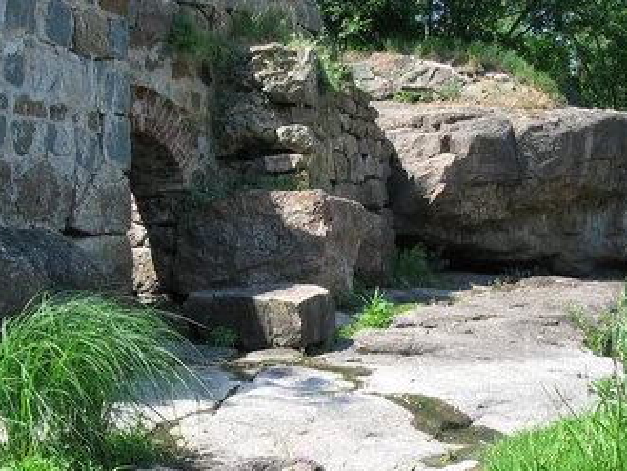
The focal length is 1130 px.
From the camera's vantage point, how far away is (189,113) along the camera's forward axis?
9.31 meters

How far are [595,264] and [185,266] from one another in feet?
19.4

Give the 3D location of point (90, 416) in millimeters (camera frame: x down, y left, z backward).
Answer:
(609, 751, -3753)

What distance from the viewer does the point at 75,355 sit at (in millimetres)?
3788

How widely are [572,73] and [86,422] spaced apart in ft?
59.1

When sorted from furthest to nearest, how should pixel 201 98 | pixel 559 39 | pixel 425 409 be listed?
pixel 559 39, pixel 201 98, pixel 425 409

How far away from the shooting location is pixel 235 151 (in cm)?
970

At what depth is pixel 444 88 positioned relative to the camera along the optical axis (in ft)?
45.0

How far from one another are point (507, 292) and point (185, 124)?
347 cm

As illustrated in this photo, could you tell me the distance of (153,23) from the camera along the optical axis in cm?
890

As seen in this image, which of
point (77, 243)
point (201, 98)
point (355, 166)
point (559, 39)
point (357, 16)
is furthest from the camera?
point (559, 39)

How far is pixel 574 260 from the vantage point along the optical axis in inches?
500

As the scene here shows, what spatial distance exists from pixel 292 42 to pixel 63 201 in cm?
401

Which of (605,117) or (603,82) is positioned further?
(603,82)

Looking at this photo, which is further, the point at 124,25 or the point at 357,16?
the point at 357,16

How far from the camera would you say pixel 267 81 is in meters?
9.67

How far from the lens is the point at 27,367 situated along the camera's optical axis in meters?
3.79

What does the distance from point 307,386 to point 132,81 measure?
3454 mm

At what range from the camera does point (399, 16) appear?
16963 millimetres

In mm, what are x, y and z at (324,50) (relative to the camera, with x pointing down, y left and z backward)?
(-1780, -108, -10993)

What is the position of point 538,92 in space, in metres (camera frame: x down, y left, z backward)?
(-1.74, -2.74, -13.95)

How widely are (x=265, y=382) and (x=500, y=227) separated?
6735 mm

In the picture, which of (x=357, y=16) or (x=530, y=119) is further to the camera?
(x=357, y=16)
